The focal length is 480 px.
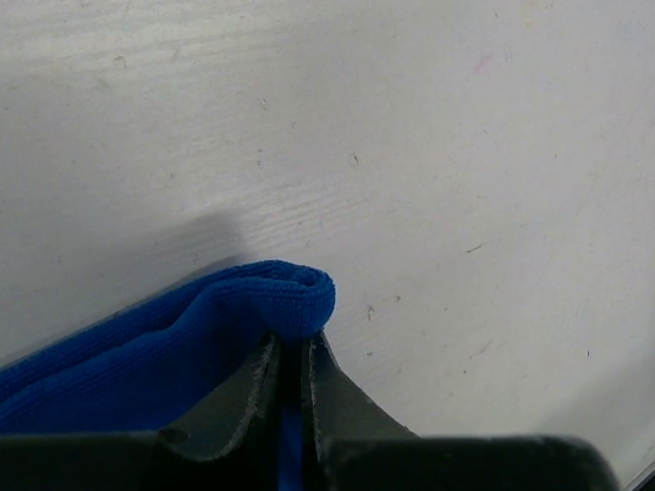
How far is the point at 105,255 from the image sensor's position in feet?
0.479

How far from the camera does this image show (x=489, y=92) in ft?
0.683

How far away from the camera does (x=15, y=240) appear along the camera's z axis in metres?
0.133

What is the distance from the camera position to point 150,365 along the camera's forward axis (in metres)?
0.146

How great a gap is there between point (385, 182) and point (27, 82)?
0.124m

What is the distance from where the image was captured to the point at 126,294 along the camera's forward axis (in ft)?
0.498

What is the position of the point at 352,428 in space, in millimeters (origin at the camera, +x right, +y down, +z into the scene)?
(4, 29, 74)

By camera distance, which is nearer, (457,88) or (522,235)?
(457,88)

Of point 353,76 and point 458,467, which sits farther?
point 353,76

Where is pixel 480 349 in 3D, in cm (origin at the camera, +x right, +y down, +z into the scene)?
(8.0, 5.5, 24.9)

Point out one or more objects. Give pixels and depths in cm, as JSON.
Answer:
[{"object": "blue towel", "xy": [169, 362], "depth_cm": 14.8}]

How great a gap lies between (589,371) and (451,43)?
23.7 centimetres

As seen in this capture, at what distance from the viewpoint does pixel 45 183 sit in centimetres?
13.3

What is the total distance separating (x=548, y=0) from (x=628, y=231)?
0.510 feet

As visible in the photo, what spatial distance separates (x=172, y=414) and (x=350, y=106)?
0.125 metres

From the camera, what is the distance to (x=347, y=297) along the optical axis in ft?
0.644

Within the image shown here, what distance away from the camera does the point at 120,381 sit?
14.5 centimetres

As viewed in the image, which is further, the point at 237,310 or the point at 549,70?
the point at 549,70
